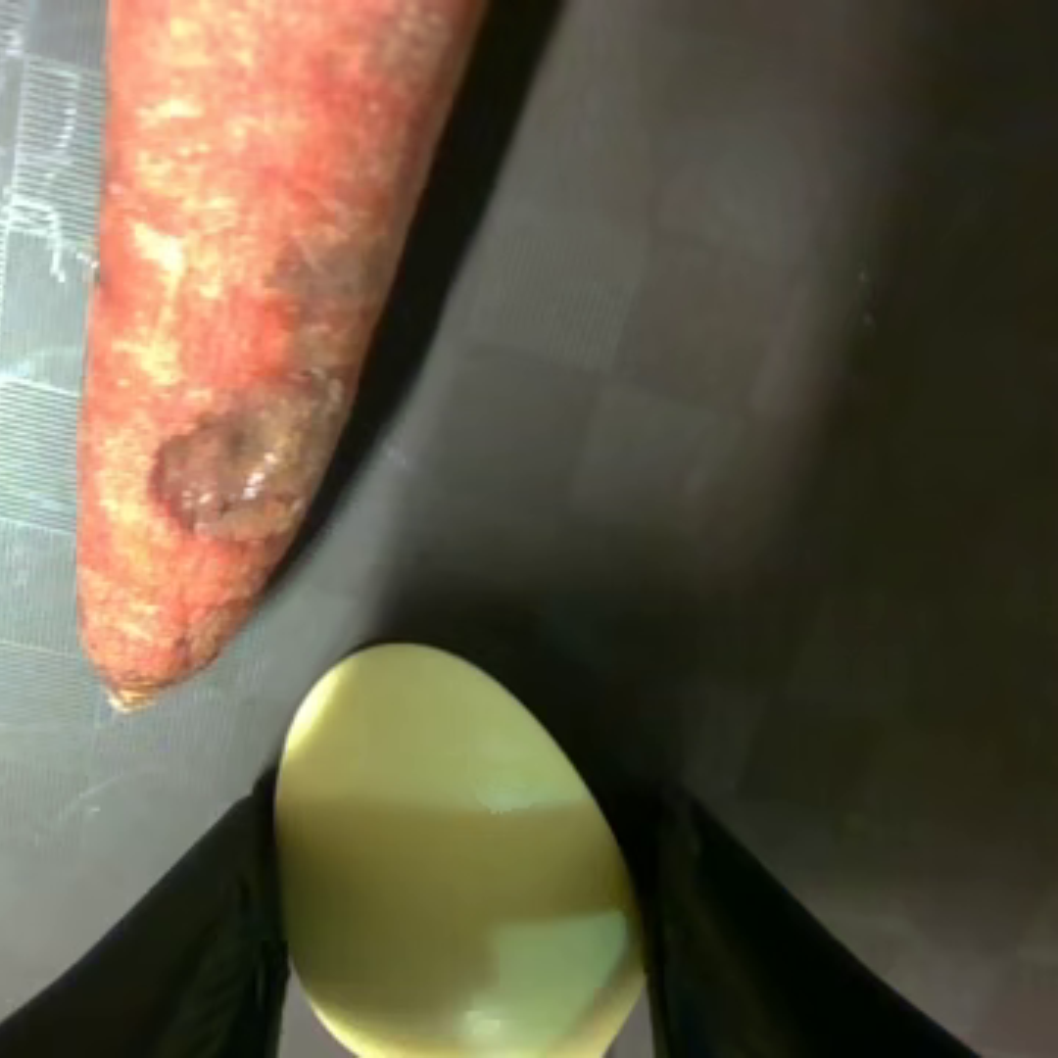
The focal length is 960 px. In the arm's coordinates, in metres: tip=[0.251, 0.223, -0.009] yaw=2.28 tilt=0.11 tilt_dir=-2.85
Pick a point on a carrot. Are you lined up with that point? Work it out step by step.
Carrot: pixel (280, 98)
Where the gripper would land: (441, 875)
Error right in the picture ≈ -0.010 m
Error up in the picture ≈ 0.069 m
Picture right, in the arm's axes = (cos(yaw), sin(yaw)) = (cos(2.28), sin(2.28)) = (-0.651, 0.759)
Picture up, in the arm's axes = (-sin(yaw), cos(yaw)) = (-0.759, -0.651)
Move = error right × picture right + error up × picture up = -0.010 × (-0.651, 0.759) + 0.069 × (-0.759, -0.651) = (-0.046, -0.053) m
New position = tip + move = (0.251, 0.223) + (-0.046, -0.053) = (0.205, 0.170) m
Distance to move = √((-0.046)² + (-0.053)²) = 0.070 m
Lined up (within 0.02 m)? 0.070 ≥ 0.02, so no
